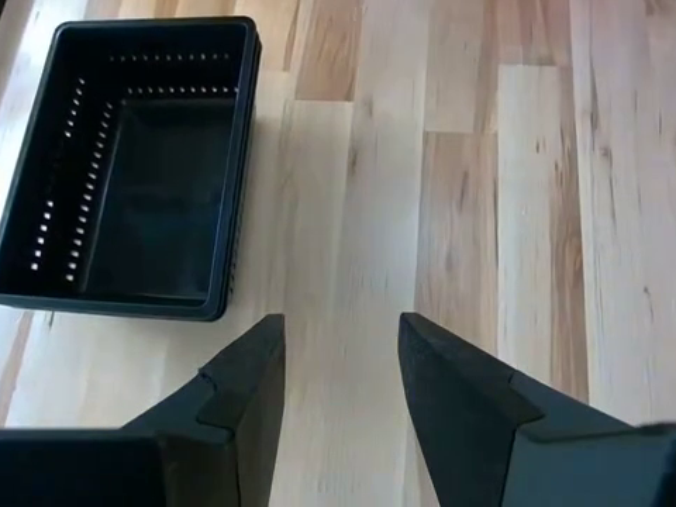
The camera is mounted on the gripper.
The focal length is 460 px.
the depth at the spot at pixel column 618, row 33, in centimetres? 29.4
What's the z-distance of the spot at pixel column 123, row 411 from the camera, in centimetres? 24.2
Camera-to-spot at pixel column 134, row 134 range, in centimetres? 28.5
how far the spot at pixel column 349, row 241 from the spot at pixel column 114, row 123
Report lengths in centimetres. 17.0
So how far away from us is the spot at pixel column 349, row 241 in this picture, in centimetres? 26.4
